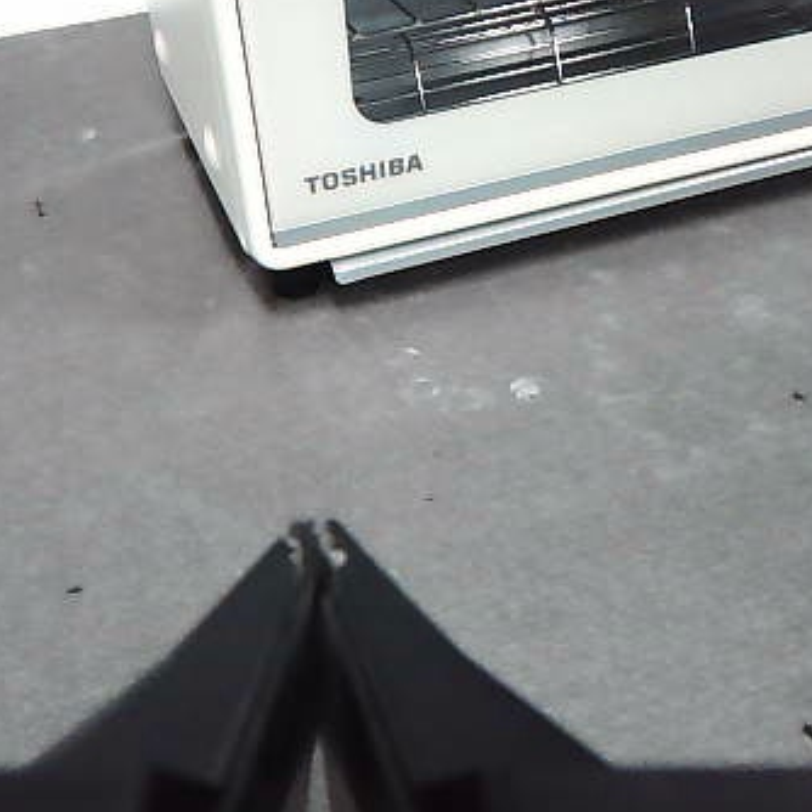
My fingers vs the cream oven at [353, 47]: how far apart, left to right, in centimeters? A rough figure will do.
right 1
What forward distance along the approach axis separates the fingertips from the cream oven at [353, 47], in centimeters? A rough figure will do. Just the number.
25
